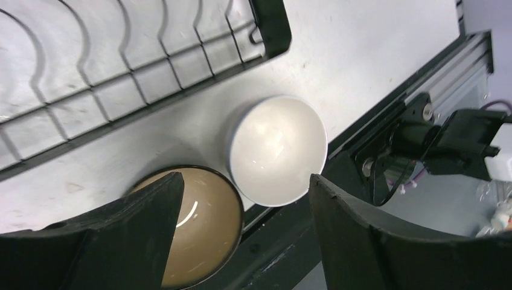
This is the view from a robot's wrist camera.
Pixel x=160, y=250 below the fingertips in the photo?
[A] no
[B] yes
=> B
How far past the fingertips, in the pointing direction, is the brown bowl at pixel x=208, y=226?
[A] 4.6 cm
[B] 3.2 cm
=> B
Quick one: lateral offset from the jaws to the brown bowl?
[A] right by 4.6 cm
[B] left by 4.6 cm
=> B
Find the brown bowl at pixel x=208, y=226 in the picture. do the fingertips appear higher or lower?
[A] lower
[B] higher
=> B
